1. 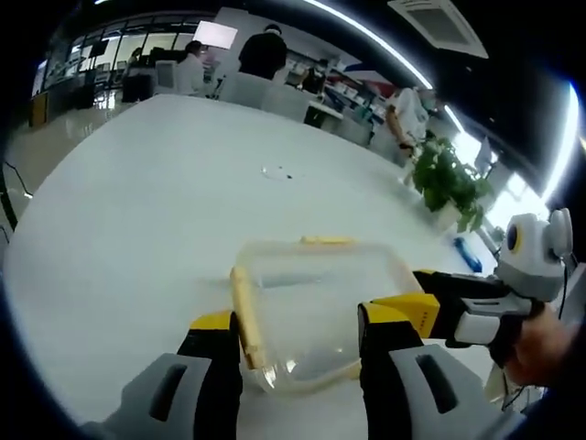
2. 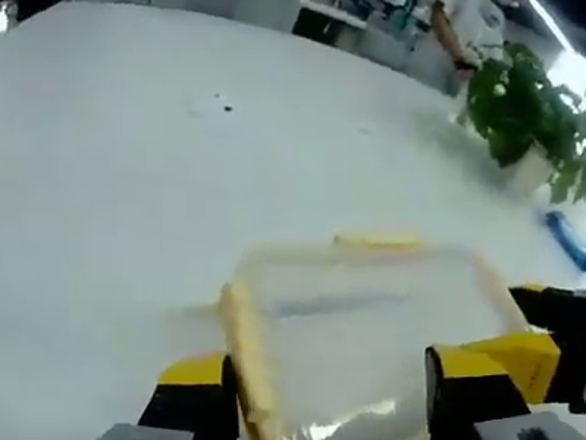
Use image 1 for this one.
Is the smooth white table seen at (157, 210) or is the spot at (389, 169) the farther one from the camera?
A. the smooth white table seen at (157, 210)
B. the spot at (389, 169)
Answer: B
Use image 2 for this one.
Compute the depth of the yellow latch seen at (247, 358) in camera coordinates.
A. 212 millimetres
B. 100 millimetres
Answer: B
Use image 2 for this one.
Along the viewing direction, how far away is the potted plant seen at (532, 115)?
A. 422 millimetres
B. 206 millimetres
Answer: A
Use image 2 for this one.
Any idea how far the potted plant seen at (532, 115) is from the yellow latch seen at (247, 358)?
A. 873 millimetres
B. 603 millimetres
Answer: B
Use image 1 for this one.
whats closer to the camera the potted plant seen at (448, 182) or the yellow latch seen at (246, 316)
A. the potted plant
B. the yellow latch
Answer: B
